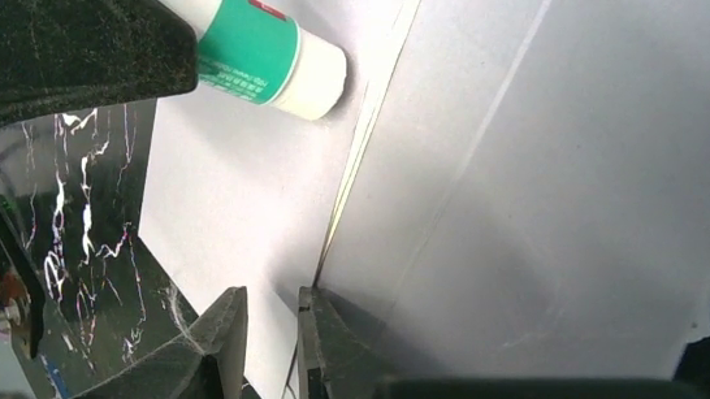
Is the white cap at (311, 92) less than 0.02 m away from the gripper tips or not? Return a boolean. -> False
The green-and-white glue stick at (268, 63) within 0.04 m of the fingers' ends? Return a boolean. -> False
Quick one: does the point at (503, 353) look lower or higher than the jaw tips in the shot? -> Lower
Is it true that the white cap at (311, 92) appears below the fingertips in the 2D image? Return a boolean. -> False
